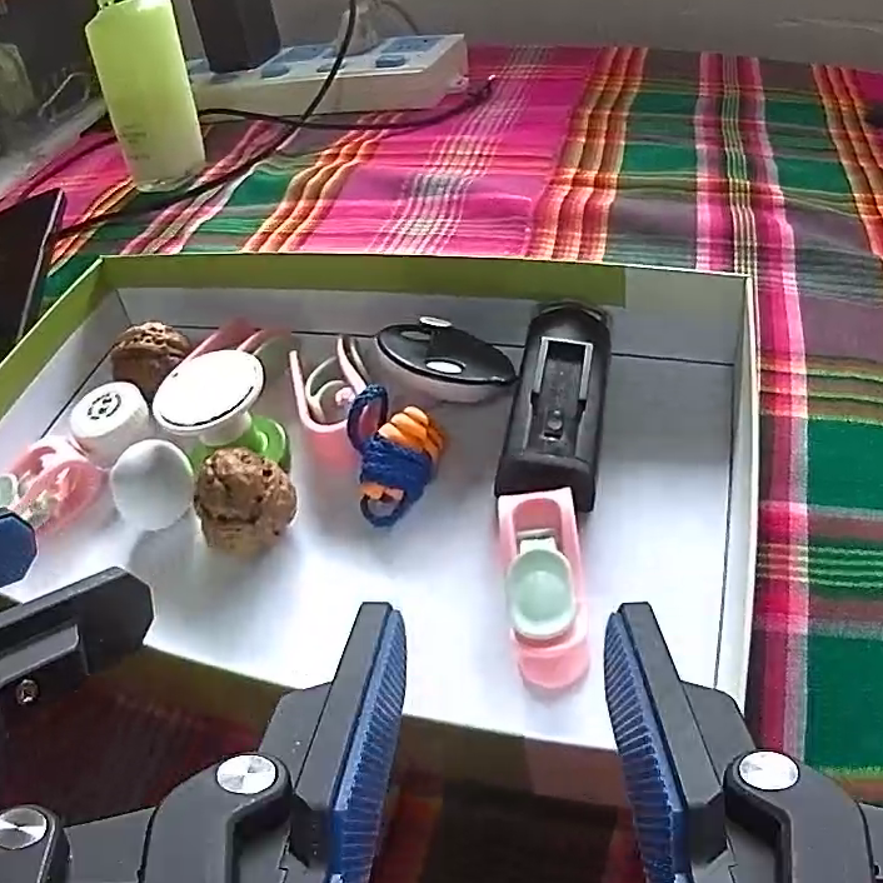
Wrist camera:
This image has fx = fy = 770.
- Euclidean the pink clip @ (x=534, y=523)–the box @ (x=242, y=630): 8 cm
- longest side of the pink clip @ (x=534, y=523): 5 cm
